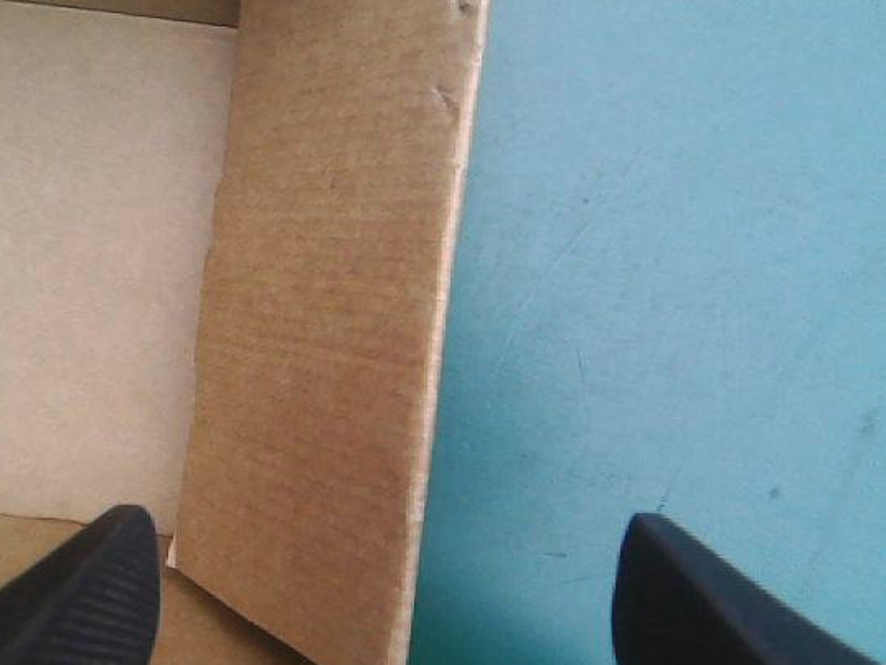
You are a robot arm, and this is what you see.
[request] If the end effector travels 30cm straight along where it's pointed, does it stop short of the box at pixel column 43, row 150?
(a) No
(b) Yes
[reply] (a) No
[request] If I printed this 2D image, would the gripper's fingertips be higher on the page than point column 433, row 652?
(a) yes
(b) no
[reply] (a) yes
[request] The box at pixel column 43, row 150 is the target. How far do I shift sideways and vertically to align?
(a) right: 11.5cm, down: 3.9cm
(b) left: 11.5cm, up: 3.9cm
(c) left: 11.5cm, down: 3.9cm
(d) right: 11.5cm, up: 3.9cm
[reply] (b) left: 11.5cm, up: 3.9cm
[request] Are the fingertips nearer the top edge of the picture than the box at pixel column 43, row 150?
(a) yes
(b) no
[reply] (b) no
